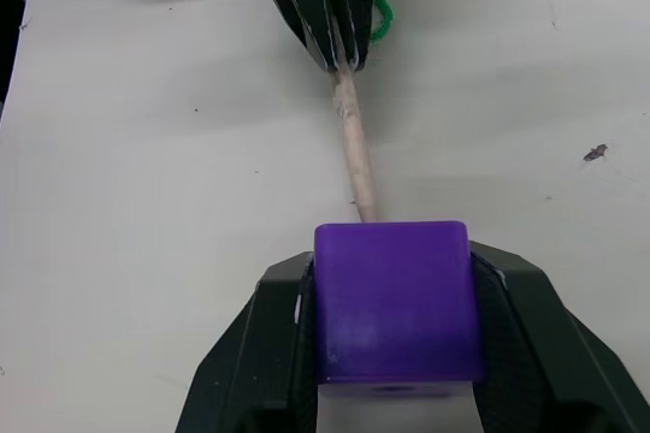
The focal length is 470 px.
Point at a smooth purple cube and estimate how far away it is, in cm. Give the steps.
Position in the image: (399, 297)
Opposite edges: (396, 223), (400, 383)
Span in pixels = √((400 − 396)² + (383 − 223)²) = 160 px
Physical span ≈ 2.7 cm
Depth = focal length × physical span ÷ span in pixels = 470 × 2.7 ÷ 160 = 7.9 cm
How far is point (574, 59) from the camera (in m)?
0.14
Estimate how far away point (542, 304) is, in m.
0.07
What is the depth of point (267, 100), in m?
0.14
